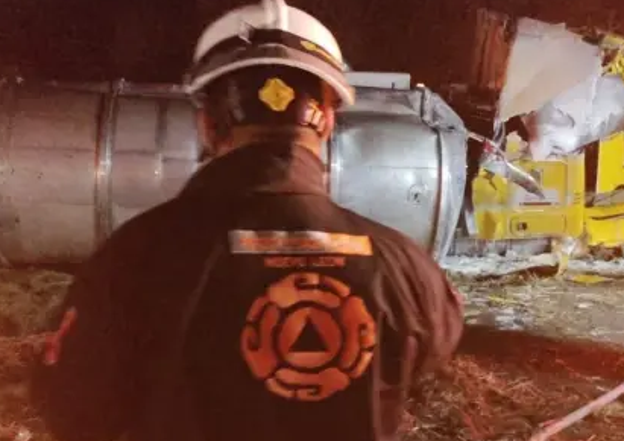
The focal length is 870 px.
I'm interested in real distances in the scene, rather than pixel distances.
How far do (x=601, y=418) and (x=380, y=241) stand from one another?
3.97 meters

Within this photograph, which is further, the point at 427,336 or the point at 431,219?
the point at 431,219

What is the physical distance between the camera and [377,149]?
22.6 feet

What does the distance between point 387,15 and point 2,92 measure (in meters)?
12.4

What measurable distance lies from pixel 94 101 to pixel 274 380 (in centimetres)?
577

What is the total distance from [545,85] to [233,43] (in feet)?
22.3

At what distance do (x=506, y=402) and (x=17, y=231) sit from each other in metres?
3.93

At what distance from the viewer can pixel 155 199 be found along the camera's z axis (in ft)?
22.1

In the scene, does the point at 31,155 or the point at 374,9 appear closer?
the point at 31,155

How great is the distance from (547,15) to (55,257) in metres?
14.0

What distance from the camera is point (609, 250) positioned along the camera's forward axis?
9177 mm

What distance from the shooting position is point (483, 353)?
20.1ft

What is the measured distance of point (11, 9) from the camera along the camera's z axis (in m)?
16.6

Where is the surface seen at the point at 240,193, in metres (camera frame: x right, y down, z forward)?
(-0.12, -0.04, 1.43)

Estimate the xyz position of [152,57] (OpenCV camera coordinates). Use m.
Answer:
(-3.01, -3.09, 16.44)

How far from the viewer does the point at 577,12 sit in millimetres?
18665

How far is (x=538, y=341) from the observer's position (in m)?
6.44

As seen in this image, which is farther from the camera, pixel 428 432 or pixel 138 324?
pixel 428 432

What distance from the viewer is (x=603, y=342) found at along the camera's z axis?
6.42 meters

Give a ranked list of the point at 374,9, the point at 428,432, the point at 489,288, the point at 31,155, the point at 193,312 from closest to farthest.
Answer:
the point at 193,312 < the point at 428,432 < the point at 31,155 < the point at 489,288 < the point at 374,9

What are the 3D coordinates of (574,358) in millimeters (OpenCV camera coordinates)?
(1828, 956, 6087)

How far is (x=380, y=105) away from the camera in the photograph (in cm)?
721

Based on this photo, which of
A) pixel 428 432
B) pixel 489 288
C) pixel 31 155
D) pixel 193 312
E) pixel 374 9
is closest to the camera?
pixel 193 312
